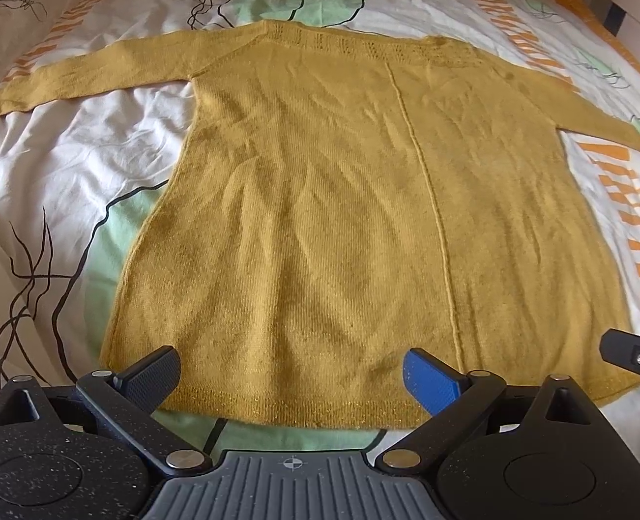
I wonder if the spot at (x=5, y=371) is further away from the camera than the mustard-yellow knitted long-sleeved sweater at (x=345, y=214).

No.

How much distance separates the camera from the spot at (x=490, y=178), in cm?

Estimated at 28.0cm.

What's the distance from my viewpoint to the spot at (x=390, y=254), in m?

That's 0.233m.

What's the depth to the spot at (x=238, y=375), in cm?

Somewhere near 18.7cm.

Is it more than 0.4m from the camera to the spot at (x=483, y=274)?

No.

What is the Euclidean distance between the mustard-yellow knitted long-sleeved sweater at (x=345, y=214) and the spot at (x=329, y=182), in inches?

Around 1.2in, point to point.

